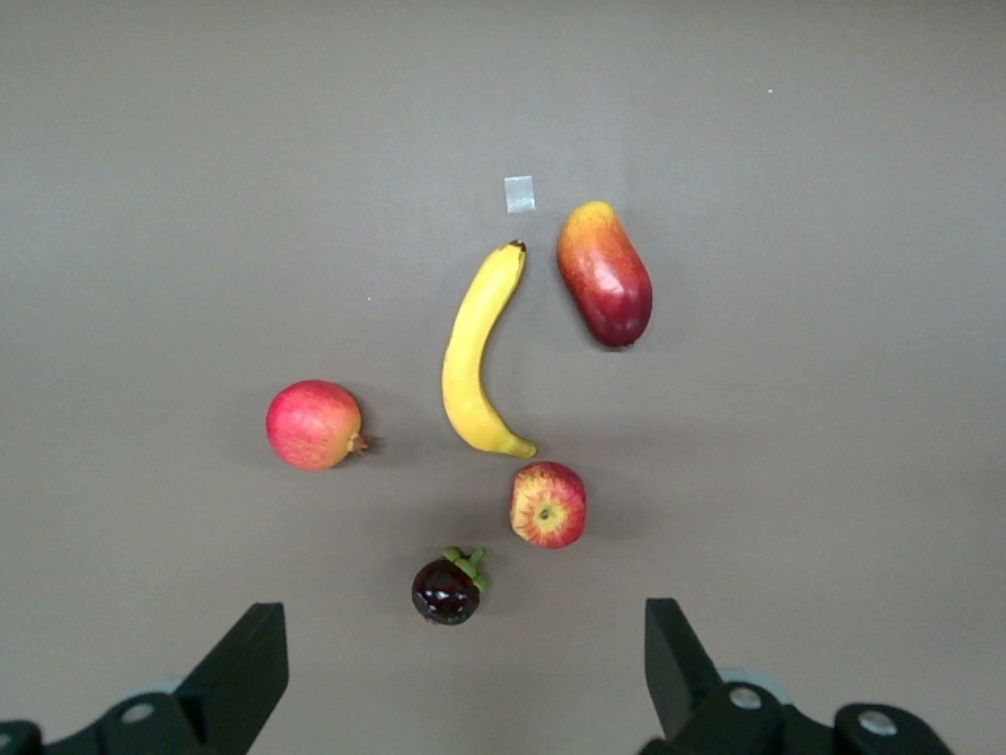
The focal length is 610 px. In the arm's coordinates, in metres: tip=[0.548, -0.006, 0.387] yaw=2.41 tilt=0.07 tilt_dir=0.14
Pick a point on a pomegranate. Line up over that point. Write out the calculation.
Pomegranate: pixel (313, 425)
Where the gripper would land: (516, 391)
Gap right in the image ≈ -0.163 m
Gap up in the image ≈ -0.015 m
Image right, in the arm's axes = (cos(yaw), sin(yaw)) = (cos(2.41), sin(2.41)) = (-0.744, 0.668)
Image up, in the arm's axes = (-sin(yaw), cos(yaw)) = (-0.668, -0.744)
Move = gap right × image right + gap up × image up = -0.163 × (-0.744, 0.668) + (-0.015) × (-0.668, -0.744) = (0.131, -0.098) m
Target = tip + move = (0.548, -0.006) + (0.131, -0.098) = (0.679, -0.104) m
Length of the move = √(0.131² + (-0.098)²) = 0.164 m
Lined up to begin with (within 0.02 m)? 0.164 ≥ 0.02, so no
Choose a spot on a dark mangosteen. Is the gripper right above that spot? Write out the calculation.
Dark mangosteen: pixel (448, 587)
Where the gripper would land: (516, 391)
Gap right in the image ≈ -0.061 m
Gap up in the image ≈ -0.165 m
Image right, in the arm's axes = (cos(yaw), sin(yaw)) = (cos(2.41), sin(2.41)) = (-0.744, 0.668)
Image up, in the arm's axes = (-sin(yaw), cos(yaw)) = (-0.668, -0.744)
Move = gap right × image right + gap up × image up = -0.061 × (-0.744, 0.668) + (-0.165) × (-0.668, -0.744) = (0.156, 0.082) m
Target = tip + move = (0.548, -0.006) + (0.156, 0.082) = (0.704, 0.076) m
Length of the move = √(0.156² + 0.082²) = 0.176 m
Lined up (within 0.02 m)? 0.176 ≥ 0.02, so no
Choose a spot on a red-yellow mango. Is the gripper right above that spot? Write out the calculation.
Red-yellow mango: pixel (605, 274)
Where the gripper would land: (516, 391)
Gap right in the image ≈ 0.075 m
Gap up in the image ≈ 0.101 m
Image right, in the arm's axes = (cos(yaw), sin(yaw)) = (cos(2.41), sin(2.41)) = (-0.744, 0.668)
Image up, in the arm's axes = (-sin(yaw), cos(yaw)) = (-0.668, -0.744)
Move = gap right × image right + gap up × image up = 0.075 × (-0.744, 0.668) + 0.101 × (-0.668, -0.744) = (-0.123, -0.025) m
Target = tip + move = (0.548, -0.006) + (-0.123, -0.025) = (0.425, -0.031) m
Length of the move = √((-0.123)² + (-0.025)²) = 0.126 m
Lined up (within 0.02 m)? 0.126 ≥ 0.02, so no
